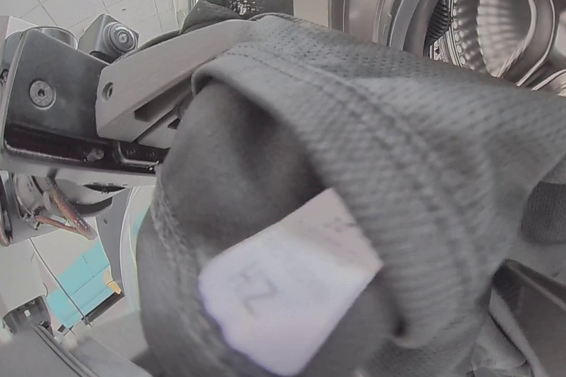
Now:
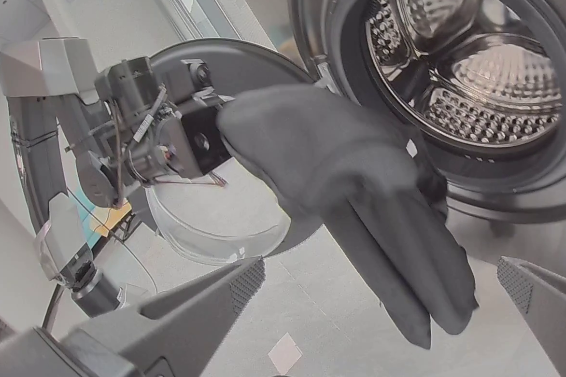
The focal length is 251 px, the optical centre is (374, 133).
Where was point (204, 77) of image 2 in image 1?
moved
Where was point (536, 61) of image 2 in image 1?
out of view
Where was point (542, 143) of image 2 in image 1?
out of view
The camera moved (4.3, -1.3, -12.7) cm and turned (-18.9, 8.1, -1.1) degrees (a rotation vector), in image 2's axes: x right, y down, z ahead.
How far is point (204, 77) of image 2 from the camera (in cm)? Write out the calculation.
Same point in image 1: it moved, so can't triangulate
Estimated depth: about 18.8 cm
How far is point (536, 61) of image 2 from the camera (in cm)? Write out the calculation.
Same point in image 1: out of view, so can't triangulate
Estimated depth: about 44.3 cm
